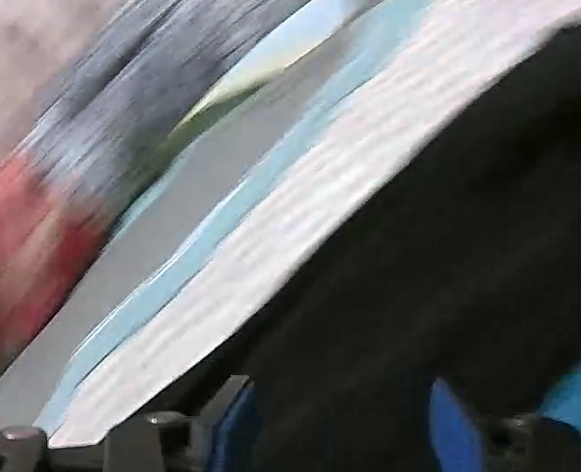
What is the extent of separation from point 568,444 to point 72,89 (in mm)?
915

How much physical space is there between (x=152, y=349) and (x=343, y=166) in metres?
0.179

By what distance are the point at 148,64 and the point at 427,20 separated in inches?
19.54

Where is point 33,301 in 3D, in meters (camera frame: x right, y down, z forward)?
(-0.336, 0.084, 0.806)

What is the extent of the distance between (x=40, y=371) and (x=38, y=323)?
16.7 centimetres

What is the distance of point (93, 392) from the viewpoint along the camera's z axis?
0.470 metres

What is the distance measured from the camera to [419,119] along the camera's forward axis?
1.200ft

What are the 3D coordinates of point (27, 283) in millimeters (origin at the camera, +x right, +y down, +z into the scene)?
(-342, 61, 800)

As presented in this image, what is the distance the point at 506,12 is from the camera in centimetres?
36.8

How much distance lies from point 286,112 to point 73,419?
33.1cm

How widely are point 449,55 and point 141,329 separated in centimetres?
29.7

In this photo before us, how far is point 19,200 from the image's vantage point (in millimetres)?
813

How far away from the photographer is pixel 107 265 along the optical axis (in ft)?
2.408

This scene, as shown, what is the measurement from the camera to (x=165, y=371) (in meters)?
0.395

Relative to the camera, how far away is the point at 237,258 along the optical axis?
0.439 m

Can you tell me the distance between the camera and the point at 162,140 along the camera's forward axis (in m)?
0.848

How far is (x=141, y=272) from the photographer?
1.995ft

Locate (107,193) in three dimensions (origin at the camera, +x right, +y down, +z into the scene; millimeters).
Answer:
(-238, -55, 828)
